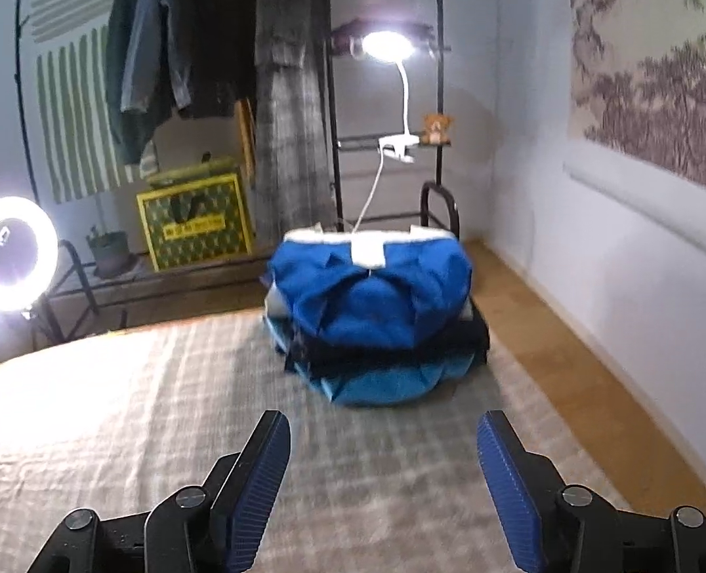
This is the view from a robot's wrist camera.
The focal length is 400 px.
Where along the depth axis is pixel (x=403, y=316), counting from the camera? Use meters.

Around 0.51 m.

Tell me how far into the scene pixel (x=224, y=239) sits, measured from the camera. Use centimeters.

The camera is 122 cm from pixel (x=224, y=239).

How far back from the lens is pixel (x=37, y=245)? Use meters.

I'd estimate 0.79 m.

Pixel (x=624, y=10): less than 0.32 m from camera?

no

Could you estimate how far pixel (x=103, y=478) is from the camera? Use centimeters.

The camera is 44 cm from pixel (x=103, y=478).

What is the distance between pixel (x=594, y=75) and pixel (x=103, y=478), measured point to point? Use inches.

I'd say 54 in.

